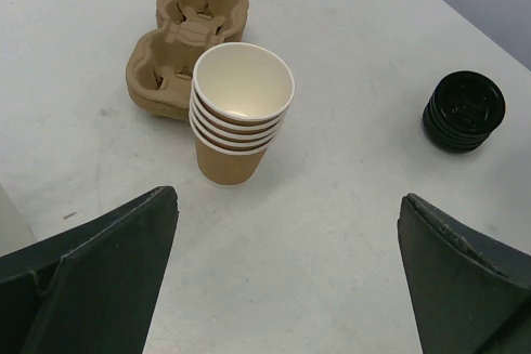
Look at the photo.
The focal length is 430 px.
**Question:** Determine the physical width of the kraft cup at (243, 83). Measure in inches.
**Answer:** 4 inches

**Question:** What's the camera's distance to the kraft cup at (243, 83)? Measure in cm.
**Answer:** 41 centimeters

